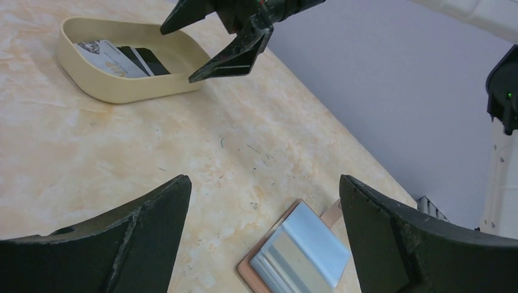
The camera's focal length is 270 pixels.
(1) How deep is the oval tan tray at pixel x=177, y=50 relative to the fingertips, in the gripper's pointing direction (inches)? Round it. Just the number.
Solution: 12
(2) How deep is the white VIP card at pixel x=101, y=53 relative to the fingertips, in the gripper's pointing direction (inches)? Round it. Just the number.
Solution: 8
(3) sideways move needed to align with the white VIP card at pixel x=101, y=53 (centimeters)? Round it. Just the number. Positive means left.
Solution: +19
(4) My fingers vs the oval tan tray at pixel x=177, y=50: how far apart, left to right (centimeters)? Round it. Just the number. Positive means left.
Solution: +14
